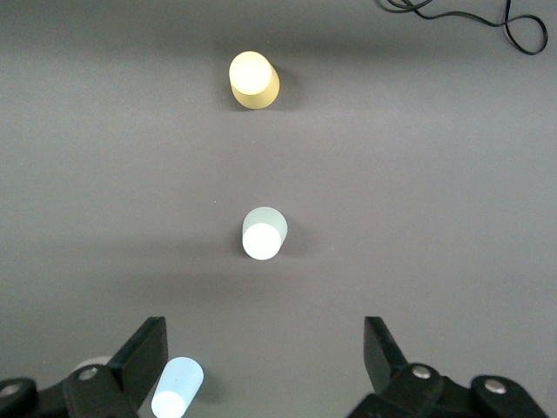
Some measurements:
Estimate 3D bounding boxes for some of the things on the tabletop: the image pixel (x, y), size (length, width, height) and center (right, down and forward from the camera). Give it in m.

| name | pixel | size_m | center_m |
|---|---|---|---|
| yellow cylinder | [254, 81] | [0.065, 0.063, 0.090] | [-0.033, -0.183, 0.495] |
| light blue cylinder | [265, 229] | [0.062, 0.061, 0.104] | [-0.019, 0.033, 0.526] |

